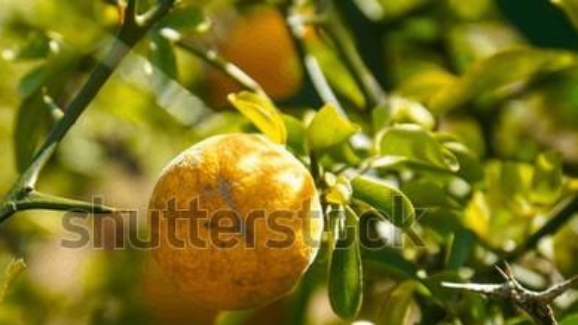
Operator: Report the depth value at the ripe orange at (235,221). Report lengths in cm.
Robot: 38.5 centimeters.
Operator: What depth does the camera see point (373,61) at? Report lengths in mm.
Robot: 559 millimeters.
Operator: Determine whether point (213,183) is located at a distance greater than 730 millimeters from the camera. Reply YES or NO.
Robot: NO.
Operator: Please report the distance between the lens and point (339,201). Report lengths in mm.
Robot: 392 millimeters.
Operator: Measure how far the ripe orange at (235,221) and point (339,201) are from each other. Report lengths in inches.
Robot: 1.1 inches.
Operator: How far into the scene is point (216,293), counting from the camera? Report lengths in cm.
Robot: 39.4 centimeters.
